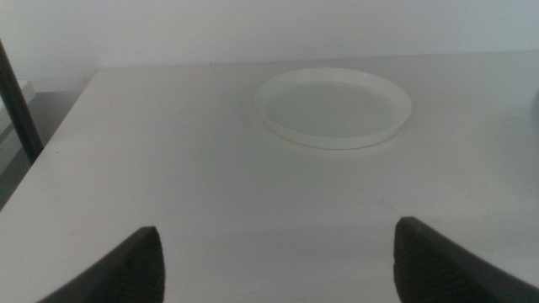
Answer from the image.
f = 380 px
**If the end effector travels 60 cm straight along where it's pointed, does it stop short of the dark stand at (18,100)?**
No.

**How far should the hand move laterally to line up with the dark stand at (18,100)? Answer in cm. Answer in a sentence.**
It comes to 25.3 cm to the left.

